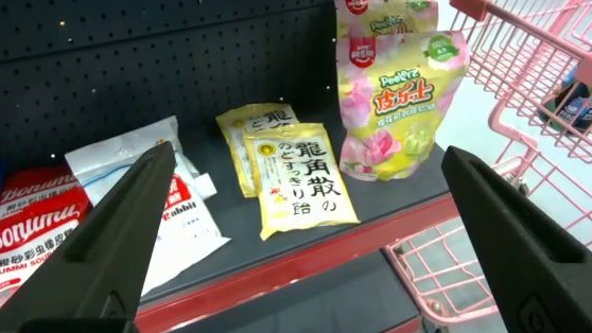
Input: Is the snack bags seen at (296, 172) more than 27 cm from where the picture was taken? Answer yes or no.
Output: yes
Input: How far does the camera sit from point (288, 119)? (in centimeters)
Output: 58.2 cm
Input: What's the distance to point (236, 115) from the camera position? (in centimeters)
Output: 59.1 cm
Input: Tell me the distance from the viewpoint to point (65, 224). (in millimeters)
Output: 393 mm
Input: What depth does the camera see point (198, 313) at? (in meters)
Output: 0.410 m
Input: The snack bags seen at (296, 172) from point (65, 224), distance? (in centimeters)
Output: 29.3 cm
